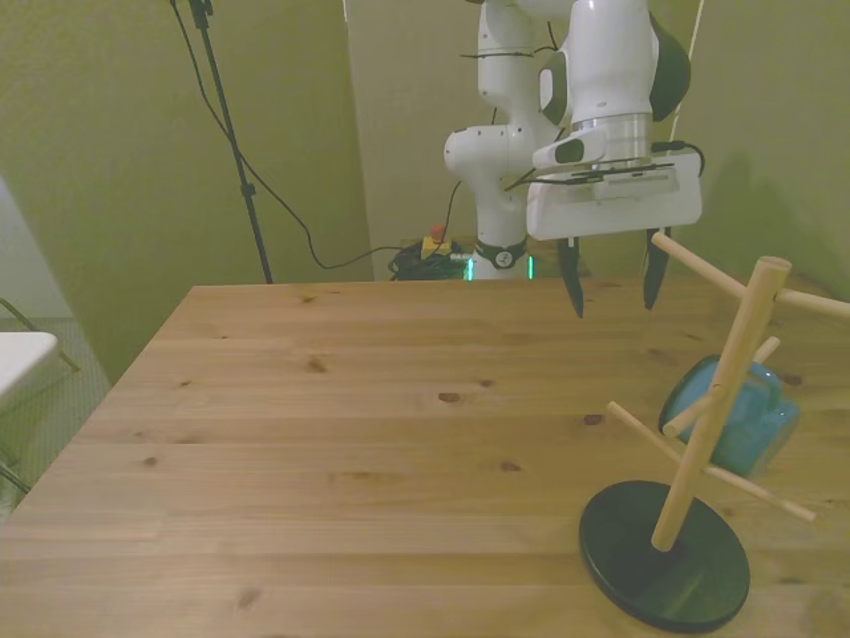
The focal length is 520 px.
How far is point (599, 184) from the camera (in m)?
0.588
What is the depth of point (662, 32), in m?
0.648
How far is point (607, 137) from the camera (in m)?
0.554
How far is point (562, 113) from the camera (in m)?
0.623
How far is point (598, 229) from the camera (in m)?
0.600
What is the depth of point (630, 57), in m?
0.533
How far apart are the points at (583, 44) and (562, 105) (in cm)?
7.5
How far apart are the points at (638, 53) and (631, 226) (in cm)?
17.9
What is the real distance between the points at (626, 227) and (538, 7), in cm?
37.6
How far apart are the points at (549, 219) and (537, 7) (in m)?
0.366
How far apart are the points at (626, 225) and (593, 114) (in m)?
0.129
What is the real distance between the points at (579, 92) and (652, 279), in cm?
23.2
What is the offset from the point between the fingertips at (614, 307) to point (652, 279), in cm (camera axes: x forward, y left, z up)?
-1.8, -3.9, 3.3
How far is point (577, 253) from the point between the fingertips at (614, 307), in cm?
8.8
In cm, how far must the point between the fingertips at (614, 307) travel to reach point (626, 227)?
10.0
